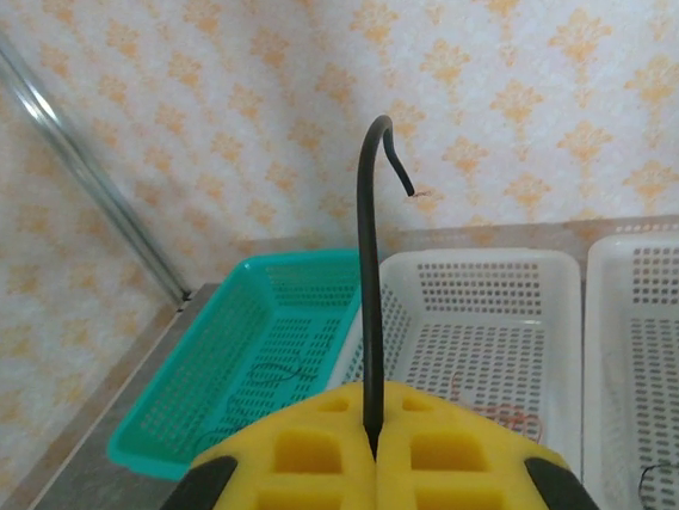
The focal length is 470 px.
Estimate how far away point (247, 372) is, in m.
0.714
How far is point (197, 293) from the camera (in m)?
0.935
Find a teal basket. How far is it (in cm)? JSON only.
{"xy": [259, 350], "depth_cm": 74.4}
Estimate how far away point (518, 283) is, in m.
0.615
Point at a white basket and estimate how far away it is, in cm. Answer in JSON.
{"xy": [670, 332], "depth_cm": 55.9}
